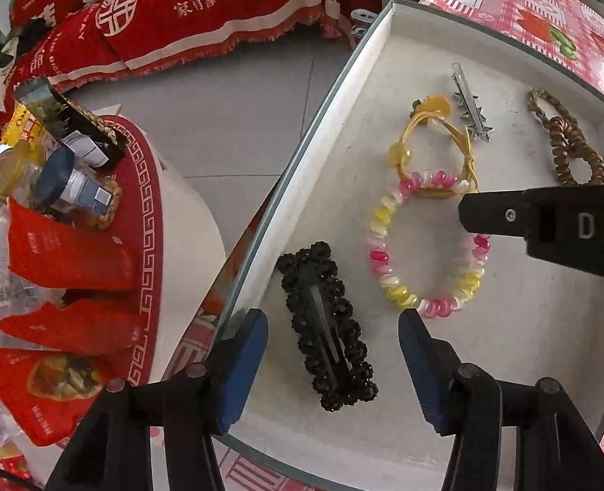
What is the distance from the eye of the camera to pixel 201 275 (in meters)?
0.518

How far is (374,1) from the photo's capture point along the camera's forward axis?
58.5 cm

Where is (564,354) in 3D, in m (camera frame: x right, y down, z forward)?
(0.149, 0.065, 0.104)

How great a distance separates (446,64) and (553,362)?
0.213 m

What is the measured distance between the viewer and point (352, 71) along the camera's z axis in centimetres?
13.9

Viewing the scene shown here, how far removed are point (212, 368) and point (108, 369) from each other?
1.319 feet

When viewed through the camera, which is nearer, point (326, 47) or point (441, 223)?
point (441, 223)

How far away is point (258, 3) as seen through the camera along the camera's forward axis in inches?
25.42

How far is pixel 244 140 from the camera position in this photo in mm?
821

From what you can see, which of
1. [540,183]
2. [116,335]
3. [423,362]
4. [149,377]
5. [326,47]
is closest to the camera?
[423,362]

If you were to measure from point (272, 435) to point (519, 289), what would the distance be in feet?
0.483

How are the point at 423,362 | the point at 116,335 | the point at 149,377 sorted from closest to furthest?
the point at 423,362 → the point at 116,335 → the point at 149,377

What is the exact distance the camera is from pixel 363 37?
138 mm

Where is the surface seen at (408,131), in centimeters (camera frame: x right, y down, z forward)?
(5.8, -6.3, 14.2)

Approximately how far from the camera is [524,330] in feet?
0.373

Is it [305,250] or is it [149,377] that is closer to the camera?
[305,250]

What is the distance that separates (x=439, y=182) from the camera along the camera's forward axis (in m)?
0.131

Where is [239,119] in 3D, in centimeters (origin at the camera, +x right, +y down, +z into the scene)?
(-20.8, -39.7, 84.3)

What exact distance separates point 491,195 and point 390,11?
0.527ft

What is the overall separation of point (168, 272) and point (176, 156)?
1.983 ft

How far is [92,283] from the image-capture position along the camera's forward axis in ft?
0.995

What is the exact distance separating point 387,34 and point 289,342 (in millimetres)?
221
